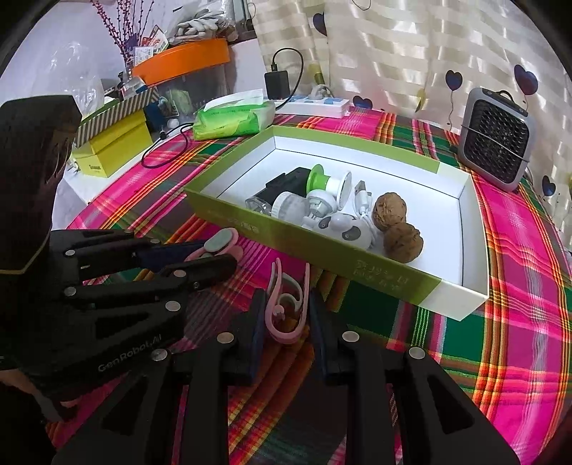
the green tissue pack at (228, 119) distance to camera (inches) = 13
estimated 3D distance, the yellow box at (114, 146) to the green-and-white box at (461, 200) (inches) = 23
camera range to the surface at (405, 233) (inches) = 5
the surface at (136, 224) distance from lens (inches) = 8
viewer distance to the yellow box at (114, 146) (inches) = 13
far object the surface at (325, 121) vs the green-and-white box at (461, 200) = surface at (325, 121)
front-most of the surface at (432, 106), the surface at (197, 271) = surface at (197, 271)
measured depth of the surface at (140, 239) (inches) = 5
